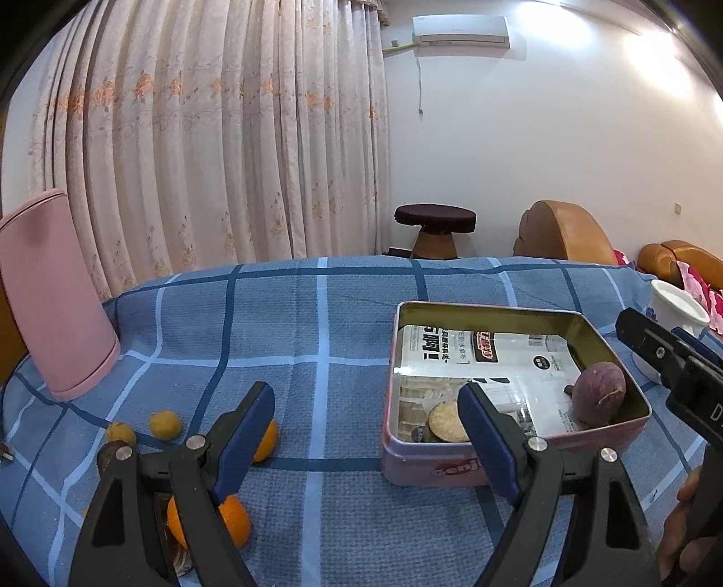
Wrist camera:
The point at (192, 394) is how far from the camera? About 20.9 cm.
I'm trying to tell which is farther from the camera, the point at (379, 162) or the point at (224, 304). The point at (379, 162) is the farther one.
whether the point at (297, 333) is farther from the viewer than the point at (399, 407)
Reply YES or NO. YES.
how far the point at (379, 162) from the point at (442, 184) Estimated: 59.7 cm.
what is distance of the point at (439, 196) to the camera Around 228.3 cm.
